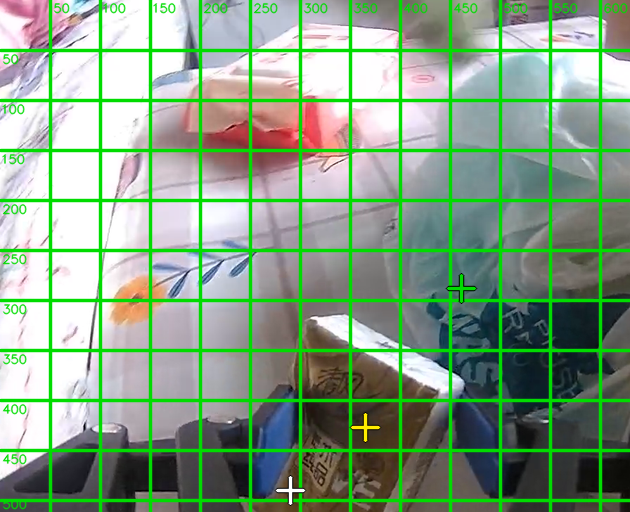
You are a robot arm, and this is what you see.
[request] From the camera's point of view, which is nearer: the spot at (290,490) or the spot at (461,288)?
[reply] The spot at (290,490).
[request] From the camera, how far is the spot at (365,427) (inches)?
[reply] Approximately 4.9 inches.
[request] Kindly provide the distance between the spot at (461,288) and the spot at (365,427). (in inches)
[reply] Approximately 4.8 inches.
